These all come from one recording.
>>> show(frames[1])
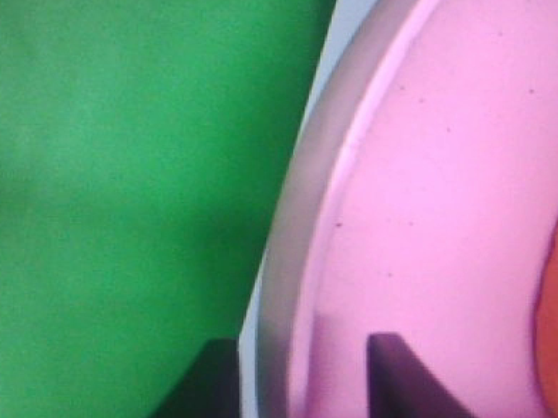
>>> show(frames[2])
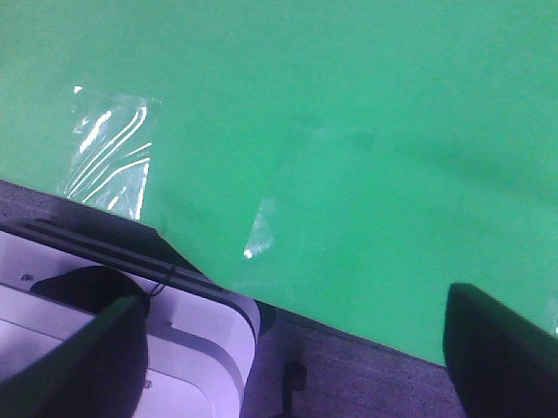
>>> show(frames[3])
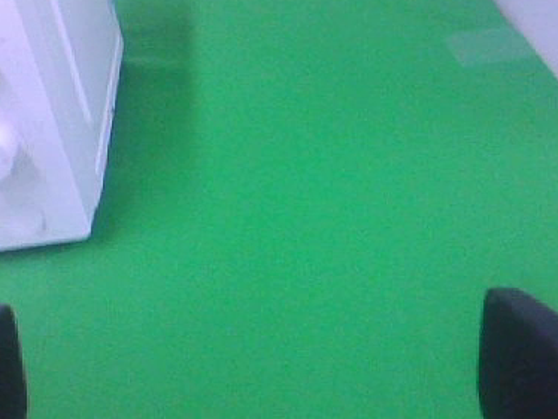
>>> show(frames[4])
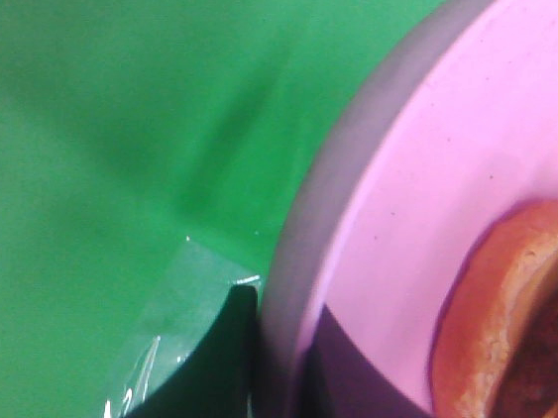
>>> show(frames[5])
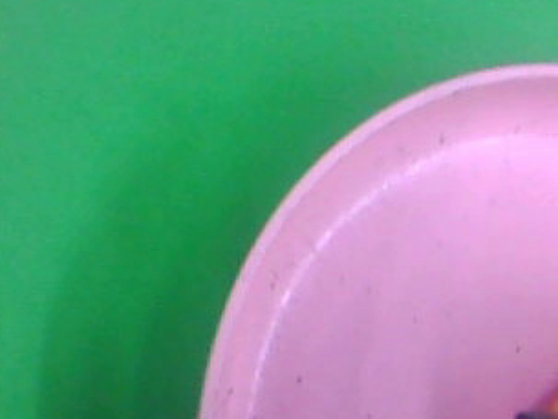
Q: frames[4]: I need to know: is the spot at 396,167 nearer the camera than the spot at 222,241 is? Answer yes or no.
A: Yes.
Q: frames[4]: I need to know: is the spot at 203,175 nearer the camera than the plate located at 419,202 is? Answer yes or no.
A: No.
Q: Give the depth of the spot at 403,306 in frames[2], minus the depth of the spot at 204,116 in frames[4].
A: 9.1 centimeters.
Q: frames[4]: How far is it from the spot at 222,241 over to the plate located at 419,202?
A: Around 13.9 centimeters.
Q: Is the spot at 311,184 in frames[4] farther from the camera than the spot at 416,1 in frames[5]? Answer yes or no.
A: No.
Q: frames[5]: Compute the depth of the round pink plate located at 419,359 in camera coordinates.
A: Around 24.5 centimeters.
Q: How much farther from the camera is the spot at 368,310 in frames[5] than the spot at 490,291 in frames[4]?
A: 9.6 centimeters.
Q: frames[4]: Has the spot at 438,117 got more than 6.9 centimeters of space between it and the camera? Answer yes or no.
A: Yes.
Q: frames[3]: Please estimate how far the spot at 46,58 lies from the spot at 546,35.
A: Around 43.4 centimeters.
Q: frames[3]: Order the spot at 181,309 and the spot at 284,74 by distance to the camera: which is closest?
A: The spot at 181,309.
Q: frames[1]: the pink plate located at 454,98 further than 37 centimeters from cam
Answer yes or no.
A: No.
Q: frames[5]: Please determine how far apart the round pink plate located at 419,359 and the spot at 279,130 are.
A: Around 7.3 centimeters.
